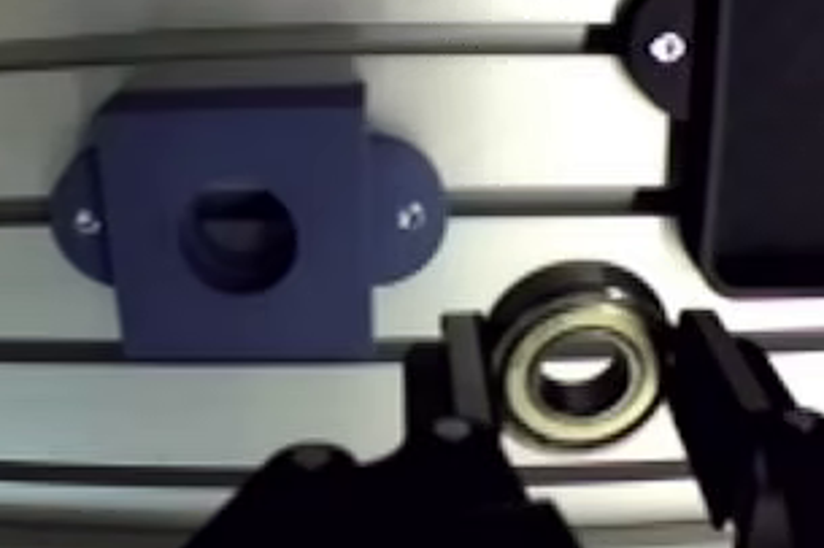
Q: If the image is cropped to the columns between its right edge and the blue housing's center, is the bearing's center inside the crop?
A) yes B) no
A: A)
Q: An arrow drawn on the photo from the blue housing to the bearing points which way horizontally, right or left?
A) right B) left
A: A)
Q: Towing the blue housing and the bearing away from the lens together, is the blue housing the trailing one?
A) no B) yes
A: A)
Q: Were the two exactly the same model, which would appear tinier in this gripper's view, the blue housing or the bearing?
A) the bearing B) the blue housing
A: B)
